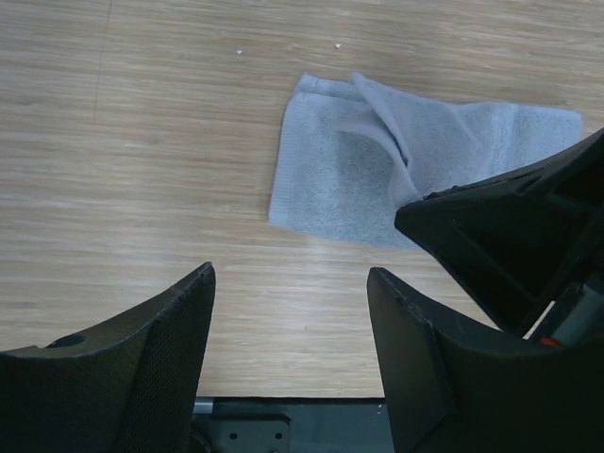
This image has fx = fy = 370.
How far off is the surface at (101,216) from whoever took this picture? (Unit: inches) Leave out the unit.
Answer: 11.9
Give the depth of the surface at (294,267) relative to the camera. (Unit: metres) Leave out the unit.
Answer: 0.325
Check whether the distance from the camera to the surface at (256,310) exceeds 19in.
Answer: No.
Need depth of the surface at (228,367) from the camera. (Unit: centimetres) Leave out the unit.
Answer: 32.9
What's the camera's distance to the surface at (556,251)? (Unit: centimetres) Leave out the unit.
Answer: 13.0
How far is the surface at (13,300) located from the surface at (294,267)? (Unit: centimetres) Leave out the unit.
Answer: 23.5
